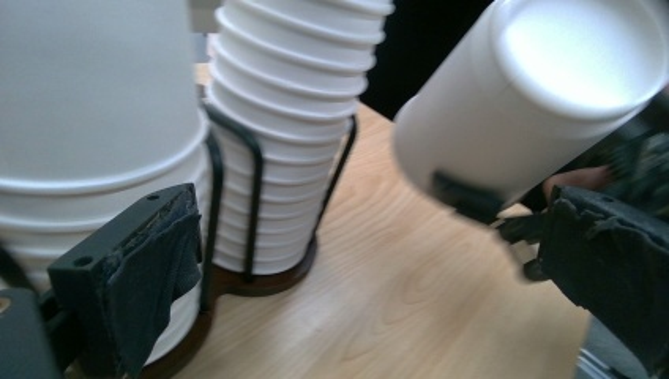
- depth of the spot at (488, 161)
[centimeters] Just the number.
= 16.0
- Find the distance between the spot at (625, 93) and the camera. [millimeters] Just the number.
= 125
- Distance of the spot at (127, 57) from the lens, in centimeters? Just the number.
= 9.6
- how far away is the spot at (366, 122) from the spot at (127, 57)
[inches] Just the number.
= 18.0
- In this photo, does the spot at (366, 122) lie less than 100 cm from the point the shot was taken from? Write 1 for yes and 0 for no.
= 1
